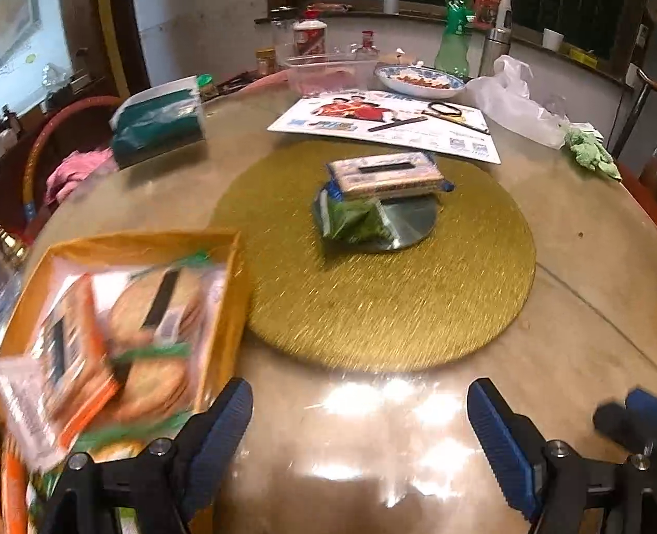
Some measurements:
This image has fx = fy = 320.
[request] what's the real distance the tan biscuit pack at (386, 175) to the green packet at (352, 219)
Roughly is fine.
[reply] 79 millimeters.
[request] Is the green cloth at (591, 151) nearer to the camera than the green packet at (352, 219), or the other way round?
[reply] The green packet.
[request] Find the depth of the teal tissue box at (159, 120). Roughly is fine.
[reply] 367 millimeters.
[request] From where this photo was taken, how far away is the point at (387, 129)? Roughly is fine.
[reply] 408 millimeters.
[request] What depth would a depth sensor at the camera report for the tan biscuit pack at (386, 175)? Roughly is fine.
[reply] 294 millimeters.
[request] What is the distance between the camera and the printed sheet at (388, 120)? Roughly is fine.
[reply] 427 millimeters.
